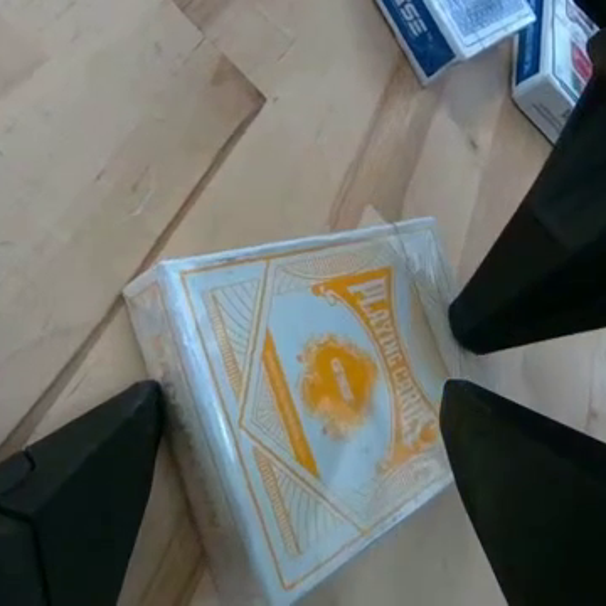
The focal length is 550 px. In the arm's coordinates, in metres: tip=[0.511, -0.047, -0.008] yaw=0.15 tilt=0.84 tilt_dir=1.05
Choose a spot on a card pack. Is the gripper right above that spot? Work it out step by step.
Card pack: pixel (298, 428)
Where the gripper would land: (304, 402)
Gap right in the image ~ -0.004 m
Gap up in the image ~ -0.004 m
Image right, in the arm's axes = (cos(yaw), sin(yaw)) = (cos(0.15), sin(0.15)) = (0.989, 0.149)
Image up, in the arm's axes = (-sin(yaw), cos(yaw)) = (-0.149, 0.989)
Move = gap right * image right + gap up * image up = -0.004 * (0.989, 0.149) + (-0.004) * (-0.149, 0.989) = (-0.003, -0.005) m
Target = tip + move = (0.511, -0.047) + (-0.003, -0.005) = (0.508, -0.052) m
Length of the move = sqrt((-0.003)**2 + (-0.005)**2) = 0.006 m
Lined up (within 0.02 m)? 0.006 < 0.02, so yes
